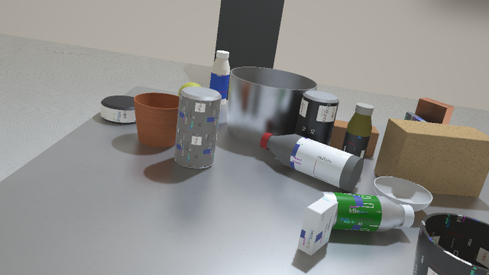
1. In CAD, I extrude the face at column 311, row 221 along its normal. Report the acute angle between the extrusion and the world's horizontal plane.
0 deg
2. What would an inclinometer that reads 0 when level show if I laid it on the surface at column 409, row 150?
90 deg
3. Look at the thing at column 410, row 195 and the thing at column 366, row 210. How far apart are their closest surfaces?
15 mm
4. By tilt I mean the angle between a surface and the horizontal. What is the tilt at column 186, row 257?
0 deg
